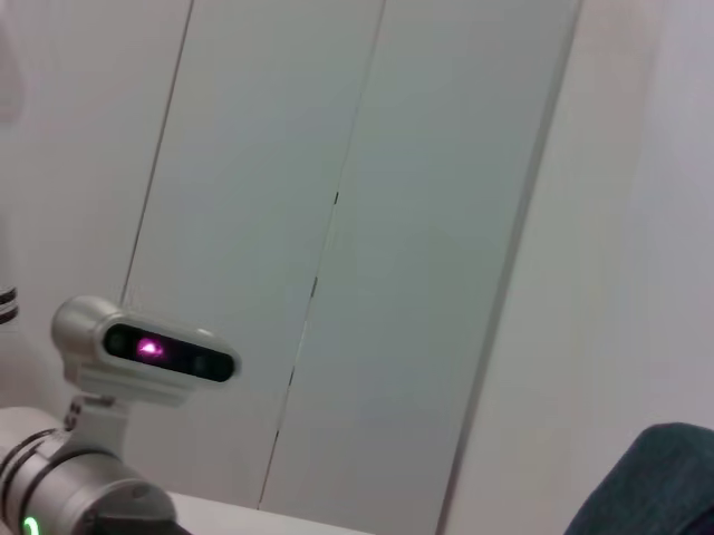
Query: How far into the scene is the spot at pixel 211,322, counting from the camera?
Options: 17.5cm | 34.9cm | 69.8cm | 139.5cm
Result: 139.5cm
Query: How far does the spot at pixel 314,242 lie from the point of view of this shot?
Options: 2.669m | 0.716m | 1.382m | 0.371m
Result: 1.382m
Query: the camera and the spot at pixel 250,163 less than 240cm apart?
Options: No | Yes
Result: Yes
